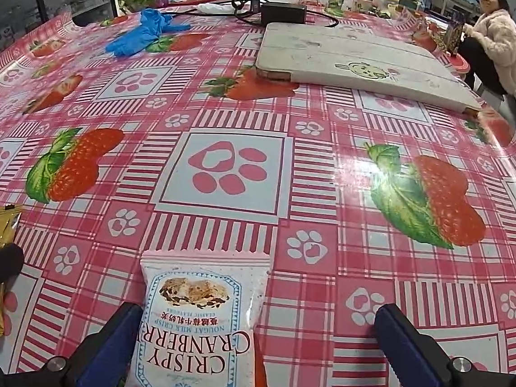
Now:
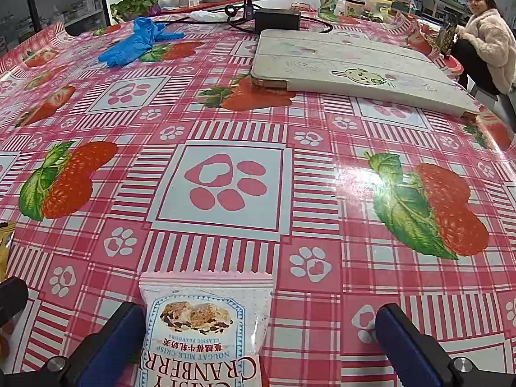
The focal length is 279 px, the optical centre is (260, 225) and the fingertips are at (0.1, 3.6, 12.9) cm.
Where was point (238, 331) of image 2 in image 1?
[234, 307]
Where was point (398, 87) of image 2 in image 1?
[400, 81]
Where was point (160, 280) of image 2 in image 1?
[161, 258]
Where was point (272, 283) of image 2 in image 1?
[269, 263]
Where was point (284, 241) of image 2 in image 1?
[282, 225]
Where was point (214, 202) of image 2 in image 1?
[215, 186]
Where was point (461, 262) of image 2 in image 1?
[457, 251]
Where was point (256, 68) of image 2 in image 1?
[261, 60]
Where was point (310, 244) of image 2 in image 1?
[307, 227]
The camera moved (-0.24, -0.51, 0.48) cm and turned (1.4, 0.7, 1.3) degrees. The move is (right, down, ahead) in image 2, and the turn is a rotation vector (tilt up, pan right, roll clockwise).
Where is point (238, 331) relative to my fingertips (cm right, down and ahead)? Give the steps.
Match in image 1: (234, 307)
Lens distortion: too large to triangulate
Depth by eye ≈ 9.5 cm
Right of the camera ≈ -0.8 cm
Down from the camera ≈ 3.8 cm
Offset = (right, down, depth) − fingertips = (-0.8, 3.8, 9.5) − (0.1, 3.6, 12.9) = (-0.9, 0.2, -3.4) cm
Would the fingertips close on that exact spot? maybe
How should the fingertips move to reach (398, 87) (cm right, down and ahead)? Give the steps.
Match in image 1: (400, 81)
Lens distortion: too large to triangulate
Depth by eye ≈ 22.0 cm
Right of the camera ≈ 13.2 cm
Down from the camera ≈ -13.2 cm
Offset = (right, down, depth) − fingertips = (13.2, -13.2, 22.0) − (0.1, 3.6, 12.9) = (13.1, -16.8, 9.1) cm
Would the fingertips close on that exact spot? no
